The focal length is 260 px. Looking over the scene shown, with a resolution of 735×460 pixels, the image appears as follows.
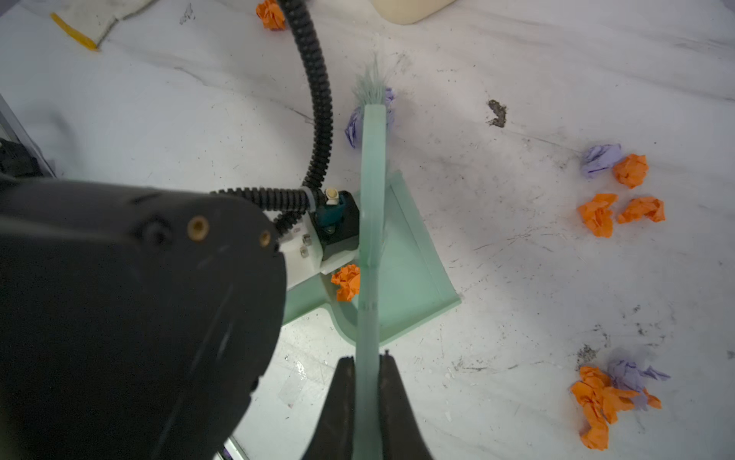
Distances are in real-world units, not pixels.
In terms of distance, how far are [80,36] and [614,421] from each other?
72.1cm

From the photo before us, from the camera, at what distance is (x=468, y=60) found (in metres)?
0.301

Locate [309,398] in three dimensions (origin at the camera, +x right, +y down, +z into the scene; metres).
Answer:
(-0.056, 0.172, 0.270)

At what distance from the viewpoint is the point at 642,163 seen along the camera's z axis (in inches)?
10.37

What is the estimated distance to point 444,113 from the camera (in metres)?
0.296

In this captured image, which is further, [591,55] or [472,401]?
[591,55]

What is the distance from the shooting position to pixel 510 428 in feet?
0.849

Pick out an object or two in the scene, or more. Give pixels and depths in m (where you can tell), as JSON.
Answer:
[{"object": "green brush", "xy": [373, 179]}, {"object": "dustpan", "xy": [414, 270], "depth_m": 0.279}, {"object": "lilac scrap", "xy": [351, 125]}]

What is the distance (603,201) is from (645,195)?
6.9 centimetres

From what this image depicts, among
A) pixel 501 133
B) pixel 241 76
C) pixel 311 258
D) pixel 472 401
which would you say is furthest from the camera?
pixel 241 76

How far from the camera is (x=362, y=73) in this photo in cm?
30.6

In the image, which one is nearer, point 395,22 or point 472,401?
point 472,401

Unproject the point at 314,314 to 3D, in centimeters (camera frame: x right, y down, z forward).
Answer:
(-5.2, 9.3, 27.9)

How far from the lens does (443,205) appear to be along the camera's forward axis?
11.22 inches

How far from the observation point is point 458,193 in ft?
0.937

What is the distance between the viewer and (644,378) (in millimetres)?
258

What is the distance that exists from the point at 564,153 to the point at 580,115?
0.151 feet

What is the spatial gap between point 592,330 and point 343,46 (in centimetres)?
40.0
